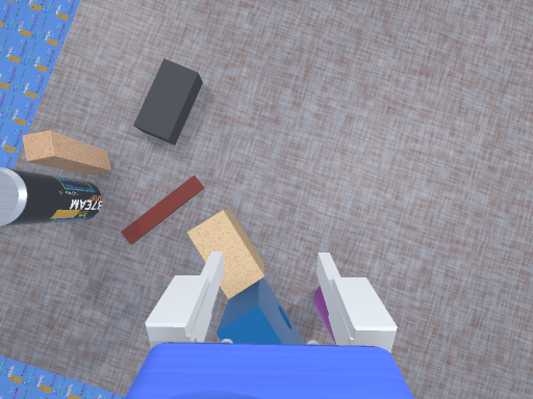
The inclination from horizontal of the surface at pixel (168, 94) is 0°.
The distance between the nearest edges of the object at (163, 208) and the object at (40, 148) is 92 mm.
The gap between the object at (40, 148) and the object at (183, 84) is 66 mm.
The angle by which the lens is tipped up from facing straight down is 3°.
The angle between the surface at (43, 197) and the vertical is 0°.
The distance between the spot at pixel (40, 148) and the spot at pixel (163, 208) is 159 mm.
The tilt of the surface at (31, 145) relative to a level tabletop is 0°.
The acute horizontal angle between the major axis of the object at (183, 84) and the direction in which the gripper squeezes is 68°.
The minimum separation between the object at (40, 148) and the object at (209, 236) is 178 mm.
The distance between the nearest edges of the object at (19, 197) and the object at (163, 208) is 49 mm.
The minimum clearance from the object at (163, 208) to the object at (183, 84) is 60 mm.
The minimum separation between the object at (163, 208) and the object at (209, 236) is 50 mm.
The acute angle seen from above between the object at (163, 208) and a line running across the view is 39°.
